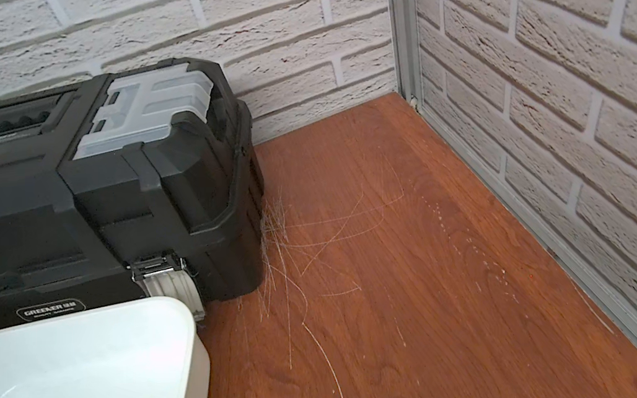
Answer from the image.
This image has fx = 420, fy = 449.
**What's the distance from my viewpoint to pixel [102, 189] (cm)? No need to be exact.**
36 cm

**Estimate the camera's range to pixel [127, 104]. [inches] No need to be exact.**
16 in

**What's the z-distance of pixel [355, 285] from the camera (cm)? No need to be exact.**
43 cm

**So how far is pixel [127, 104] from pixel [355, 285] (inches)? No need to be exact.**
11 in

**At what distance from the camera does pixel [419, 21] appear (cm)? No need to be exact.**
60 cm

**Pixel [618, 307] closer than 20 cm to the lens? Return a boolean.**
false

